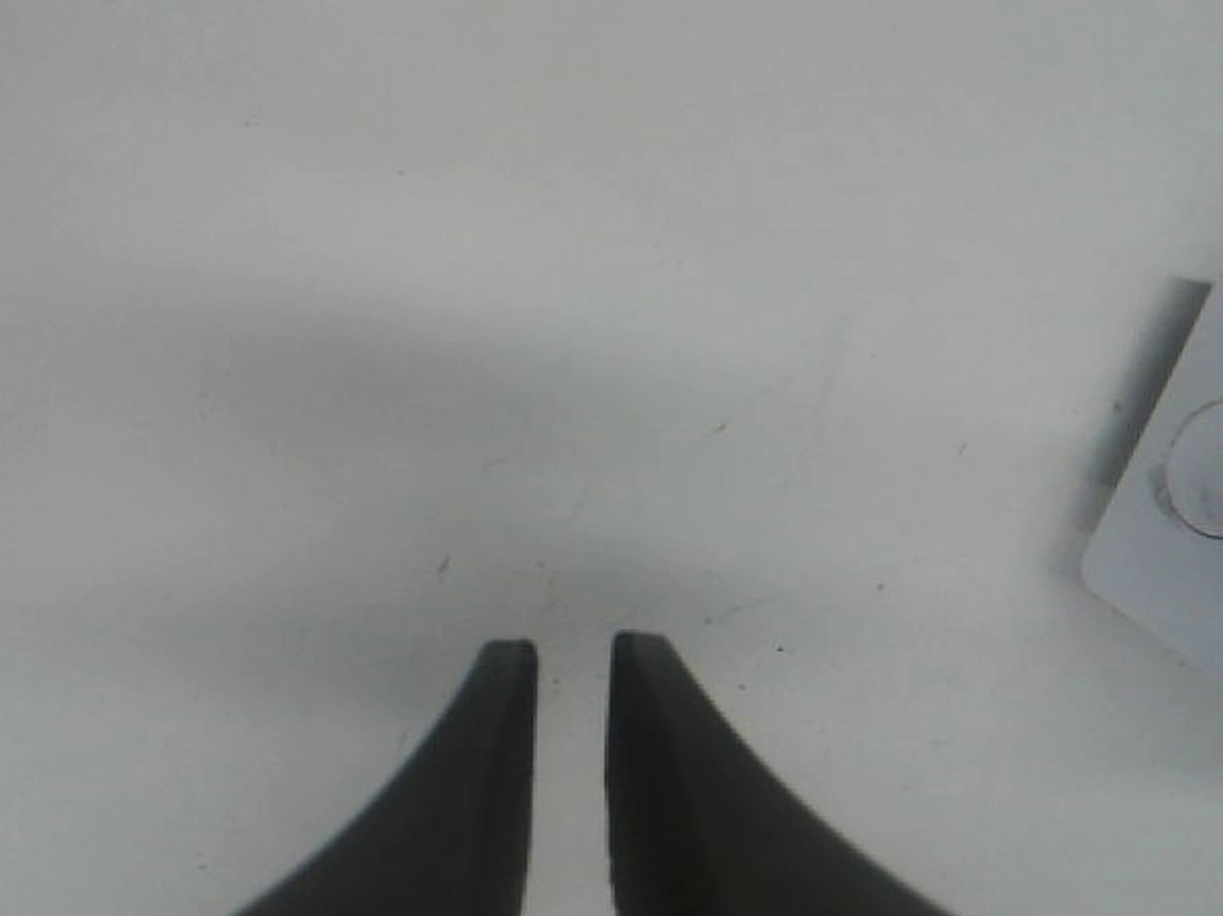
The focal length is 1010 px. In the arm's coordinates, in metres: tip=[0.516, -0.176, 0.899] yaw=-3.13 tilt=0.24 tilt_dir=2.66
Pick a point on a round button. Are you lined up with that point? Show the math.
Round button: at (1193, 473)
Where the gripper would land: (438, 315)
Gap right in the picture ≈ 0.188 m
Gap up in the picture ≈ -0.041 m
Picture right, in the arm's axes = (cos(yaw), sin(yaw)) = (cos(-3.13), sin(-3.13)) = (-1.000, -0.012)
Picture up, in the arm's axes = (-sin(yaw), cos(yaw)) = (0.012, -1.000)
Move = gap right × picture right + gap up × picture up = 0.188 × (-1.000, -0.012) + (-0.041) × (0.012, -1.000) = (-0.188, 0.039) m
New position = tip + move = (0.516, -0.176) + (-0.188, 0.039) = (0.328, -0.137) m
Length of the move = √((-0.188)² + 0.039²) = 0.192 m
Lined up (within 0.02 m)? 0.192 ≥ 0.02, so no
